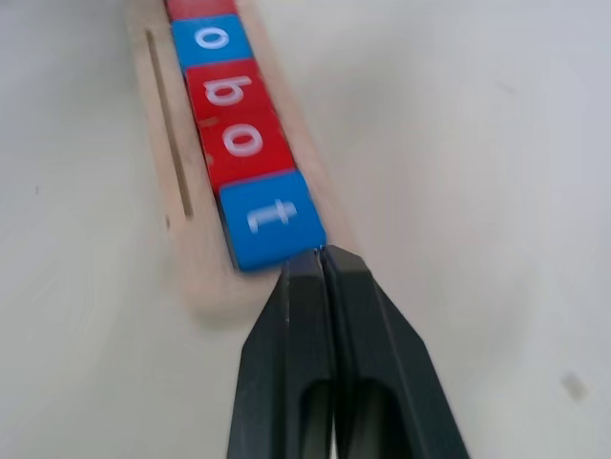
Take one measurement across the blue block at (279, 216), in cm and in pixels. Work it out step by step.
True size ≈ 2.9 cm
Edge pixels: (228, 231), (314, 206)
Apparent size = √((314 − 228)² + (231 − 206)²) = 90 px
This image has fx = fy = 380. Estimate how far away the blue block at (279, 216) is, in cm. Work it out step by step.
Distance = focal length × true size / apparent size = 380 × 2.9 / 90 = 12.2 cm
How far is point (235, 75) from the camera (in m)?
0.15
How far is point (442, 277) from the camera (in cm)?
13.8
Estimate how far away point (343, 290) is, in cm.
7.1
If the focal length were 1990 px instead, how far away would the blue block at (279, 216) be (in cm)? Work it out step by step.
Distance = focal length × true size / apparent size = 1990 × 2.9 / 90 = 64.1 cm
